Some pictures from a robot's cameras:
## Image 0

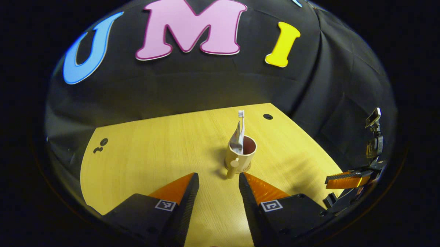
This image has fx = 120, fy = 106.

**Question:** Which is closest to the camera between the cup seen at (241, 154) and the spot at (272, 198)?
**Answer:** spot at (272, 198)

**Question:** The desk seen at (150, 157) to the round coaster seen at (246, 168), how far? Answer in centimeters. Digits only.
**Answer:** 32.4

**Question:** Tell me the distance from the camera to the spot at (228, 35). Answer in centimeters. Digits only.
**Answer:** 30.2

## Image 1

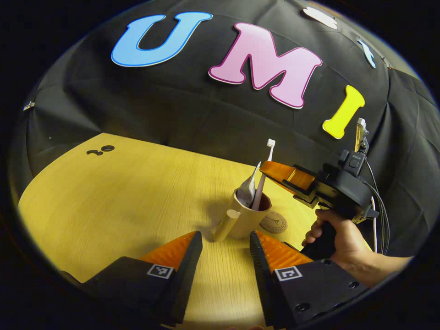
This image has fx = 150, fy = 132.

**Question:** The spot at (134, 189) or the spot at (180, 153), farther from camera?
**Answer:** spot at (180, 153)

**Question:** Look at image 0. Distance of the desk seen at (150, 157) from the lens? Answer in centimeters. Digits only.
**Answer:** 33.5

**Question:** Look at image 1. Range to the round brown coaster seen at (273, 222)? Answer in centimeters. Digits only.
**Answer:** 32.7

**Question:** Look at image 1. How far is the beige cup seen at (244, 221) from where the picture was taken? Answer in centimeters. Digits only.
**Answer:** 23.4

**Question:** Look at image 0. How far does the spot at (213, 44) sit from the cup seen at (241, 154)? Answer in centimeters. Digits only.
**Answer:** 40.5

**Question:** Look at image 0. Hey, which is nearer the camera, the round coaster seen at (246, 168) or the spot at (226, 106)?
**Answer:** round coaster seen at (246, 168)

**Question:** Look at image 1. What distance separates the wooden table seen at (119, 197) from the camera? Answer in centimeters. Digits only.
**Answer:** 26.2

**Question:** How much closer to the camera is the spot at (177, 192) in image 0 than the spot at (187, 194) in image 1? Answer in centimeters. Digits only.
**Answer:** 25.9

